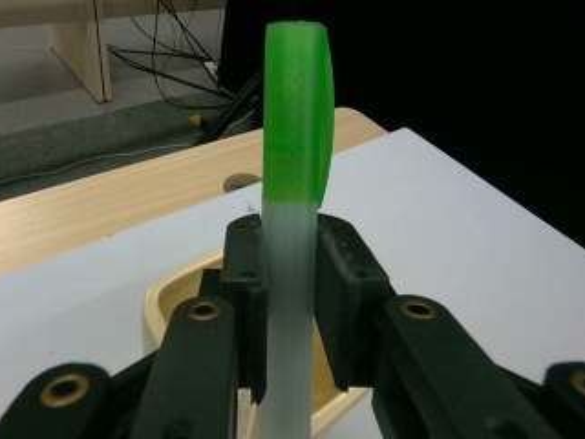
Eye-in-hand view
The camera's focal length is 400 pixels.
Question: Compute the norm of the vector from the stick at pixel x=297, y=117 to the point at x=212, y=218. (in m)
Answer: From the stick at pixel x=297, y=117 to the point at x=212, y=218 it is 0.272 metres.

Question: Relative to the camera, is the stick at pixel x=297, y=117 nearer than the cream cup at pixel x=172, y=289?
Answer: Yep.

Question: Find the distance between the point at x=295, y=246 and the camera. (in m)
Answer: The camera depth at the point at x=295, y=246 is 0.092 metres.

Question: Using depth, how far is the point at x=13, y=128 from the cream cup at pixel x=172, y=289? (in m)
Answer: From the point at x=13, y=128 to the cream cup at pixel x=172, y=289 it is 1.629 metres.

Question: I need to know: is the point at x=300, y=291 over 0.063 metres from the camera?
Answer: Yep.

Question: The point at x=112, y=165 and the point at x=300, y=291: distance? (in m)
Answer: The vector from the point at x=112, y=165 to the point at x=300, y=291 has a length of 1.462 metres.

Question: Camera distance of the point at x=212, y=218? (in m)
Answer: The picture puts the point at x=212, y=218 at a depth of 0.349 metres.

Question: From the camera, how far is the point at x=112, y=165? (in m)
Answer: The point at x=112, y=165 appears at a camera distance of 1.384 metres.

